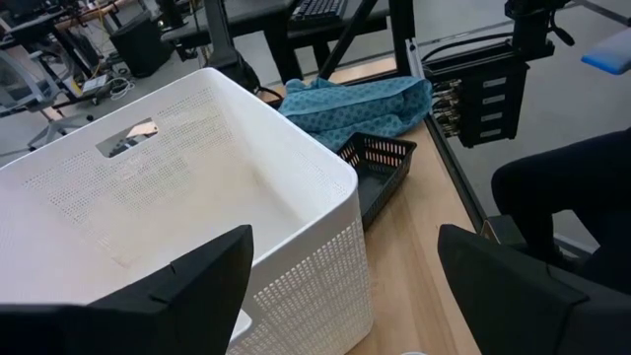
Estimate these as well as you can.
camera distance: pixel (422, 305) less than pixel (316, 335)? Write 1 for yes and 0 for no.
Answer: 0
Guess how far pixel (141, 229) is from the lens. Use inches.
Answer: 19.0 in
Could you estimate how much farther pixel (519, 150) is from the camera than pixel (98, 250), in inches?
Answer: 42.7 in
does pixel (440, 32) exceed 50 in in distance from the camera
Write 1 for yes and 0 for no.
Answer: 1
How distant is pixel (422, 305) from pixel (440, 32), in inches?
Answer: 109.7 in
